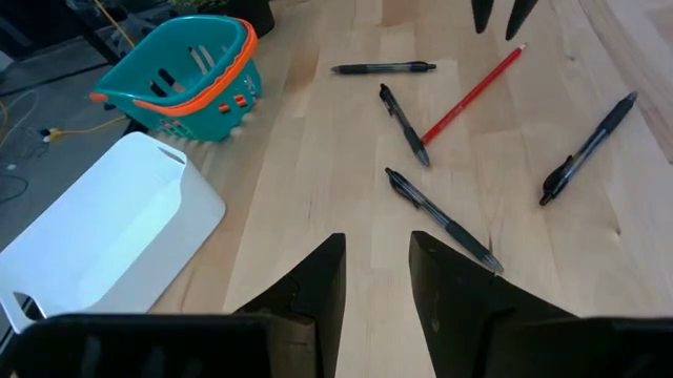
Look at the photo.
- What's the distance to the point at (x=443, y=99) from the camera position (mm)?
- about 376 mm
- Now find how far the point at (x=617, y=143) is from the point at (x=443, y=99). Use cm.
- about 16.3 cm
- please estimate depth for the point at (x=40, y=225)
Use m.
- about 0.355 m
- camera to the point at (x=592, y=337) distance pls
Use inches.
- about 1.5 in
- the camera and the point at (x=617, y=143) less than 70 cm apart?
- yep
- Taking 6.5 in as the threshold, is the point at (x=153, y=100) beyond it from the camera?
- yep
